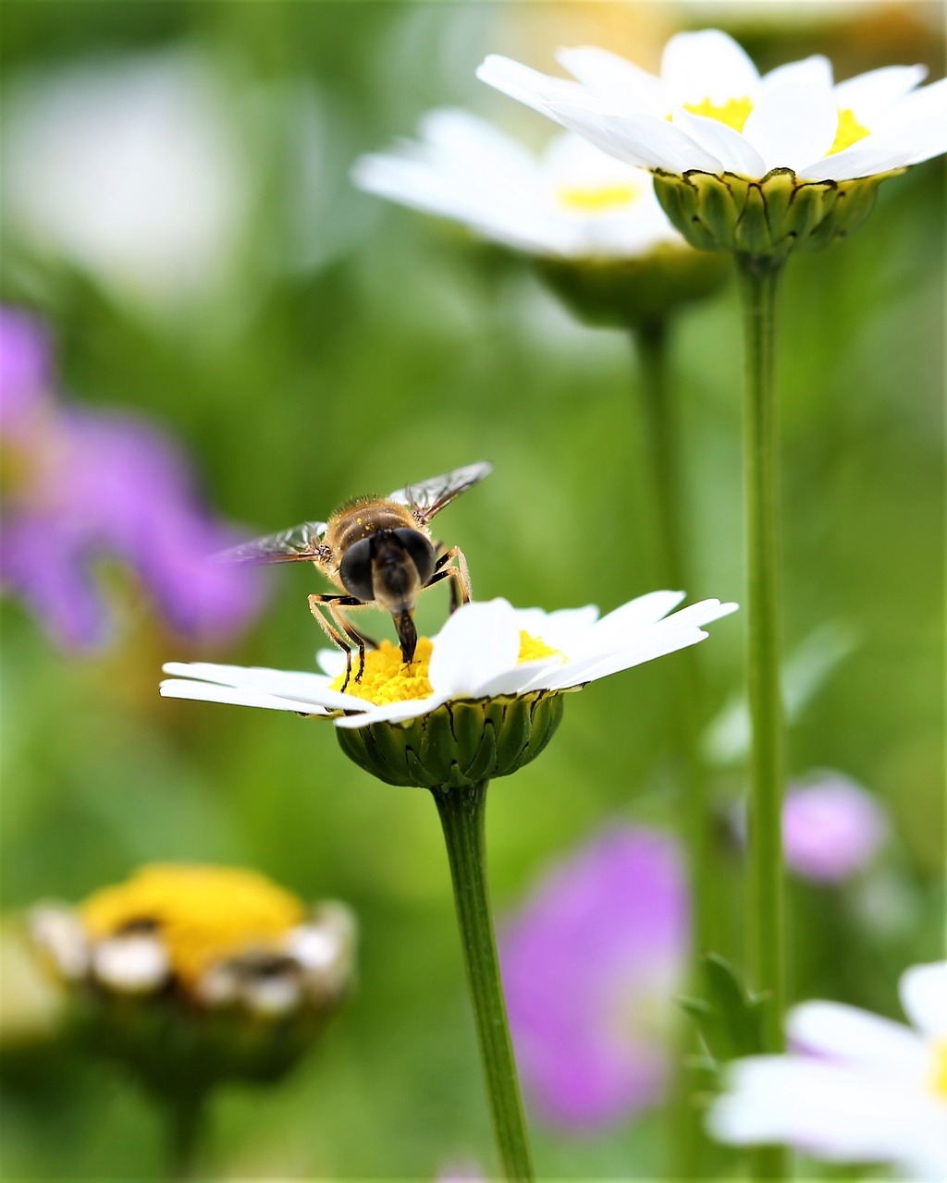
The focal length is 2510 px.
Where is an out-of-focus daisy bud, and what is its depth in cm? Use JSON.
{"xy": [199, 972], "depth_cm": 15.6}
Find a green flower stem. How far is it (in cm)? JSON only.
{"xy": [765, 659], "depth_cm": 12.7}
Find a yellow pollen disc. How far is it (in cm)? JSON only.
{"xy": [414, 676], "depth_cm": 12.7}
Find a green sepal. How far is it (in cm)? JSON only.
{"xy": [192, 1039], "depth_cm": 15.6}
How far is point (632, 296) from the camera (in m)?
0.16
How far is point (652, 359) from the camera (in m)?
0.16
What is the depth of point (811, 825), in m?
0.20
